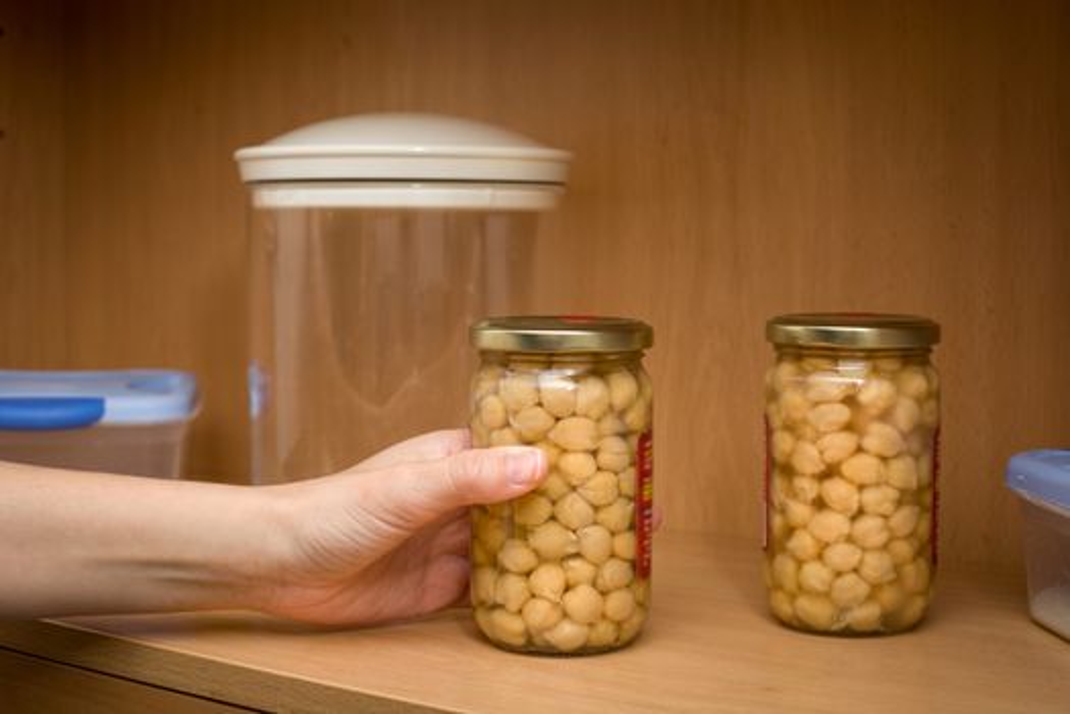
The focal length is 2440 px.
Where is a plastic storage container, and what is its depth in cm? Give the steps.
Location: (380, 278)
Edges: (265, 482), (465, 123)
Apparent span = √((465 − 265)² + (482 − 123)²) = 411 px
True span ≈ 21.2 cm
Distance = focal length × true span ÷ apparent span = 2440 × 21.2 ÷ 411 = 125.9 cm
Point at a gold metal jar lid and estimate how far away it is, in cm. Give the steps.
Location: (561, 335)
Edges: (471, 333), (653, 335)
Apparent span = √((653 − 471)² + (335 − 333)²) = 182 px
True span ≈ 7.4 cm
Distance = focal length × true span ÷ apparent span = 2440 × 7.4 ÷ 182 = 99.2 cm
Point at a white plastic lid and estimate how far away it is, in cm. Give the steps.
Location: (402, 164)
Edges: (239, 164), (565, 168)
Apparent span = √((565 − 239)² + (168 − 164)²) = 326 px
True span ≈ 15.6 cm
Distance = focal length × true span ÷ apparent span = 2440 × 15.6 ÷ 326 = 116.8 cm
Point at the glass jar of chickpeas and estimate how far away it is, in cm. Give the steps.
Location: (581, 496)
Edges: (565, 321), (565, 651)
Apparent span = 651 − 321 = 330 px
True span ≈ 13.5 cm
Distance = focal length × true span ÷ apparent span = 2440 × 13.5 ÷ 330 = 99.8 cm
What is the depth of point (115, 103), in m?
1.510
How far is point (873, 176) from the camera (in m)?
1.193
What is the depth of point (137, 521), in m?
1.032
